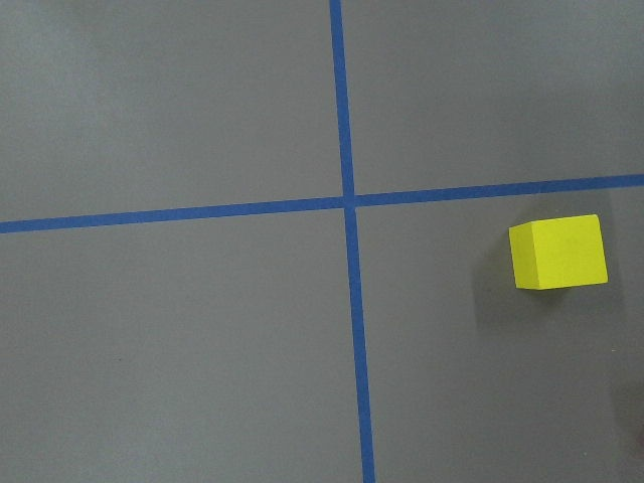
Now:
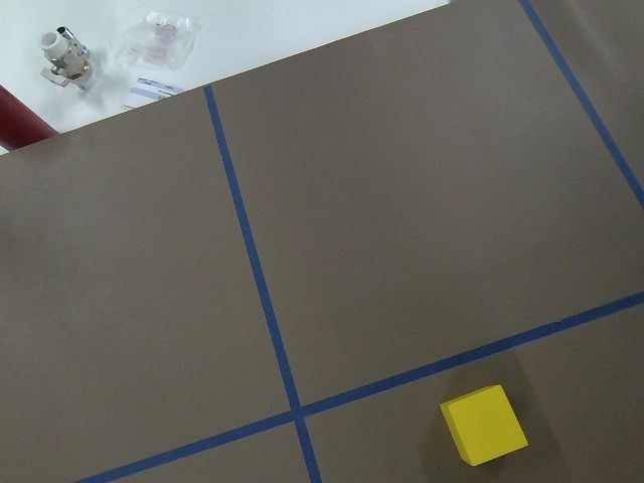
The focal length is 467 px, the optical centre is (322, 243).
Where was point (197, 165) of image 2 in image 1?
out of view
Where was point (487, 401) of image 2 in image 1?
[576, 228]
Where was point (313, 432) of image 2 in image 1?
[362, 223]
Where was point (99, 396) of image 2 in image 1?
[130, 133]
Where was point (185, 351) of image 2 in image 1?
[236, 106]
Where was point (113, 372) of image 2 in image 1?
[150, 110]
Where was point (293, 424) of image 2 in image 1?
[342, 210]
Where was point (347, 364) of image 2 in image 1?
[417, 162]
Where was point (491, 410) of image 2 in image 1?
[578, 237]
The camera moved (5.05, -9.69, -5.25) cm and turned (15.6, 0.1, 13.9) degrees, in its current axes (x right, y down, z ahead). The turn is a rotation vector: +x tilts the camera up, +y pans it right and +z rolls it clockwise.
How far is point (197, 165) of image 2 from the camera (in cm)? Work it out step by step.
In image 1: out of view, so can't triangulate
Depth ~ 54.7 cm
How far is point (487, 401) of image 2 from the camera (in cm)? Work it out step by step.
In image 1: (576, 228)
Lens distortion: small
With the camera's turn undone = (576, 228) rotated by (-15.6, -0.1, -13.9) degrees = (582, 294)
Parallax in y = 294 - 401 = -107 px
Pixels from centre = 294 - 243 = 51 px
Depth = (focal length * move down - pixels from centre * move ahead) / parallax = (467 * (-9.69) - 51 * (-5.25)) / (-107) = (-4525.23 - (-267.75)) / (-107) = -4257.48 / (-107) = 39.8 cm
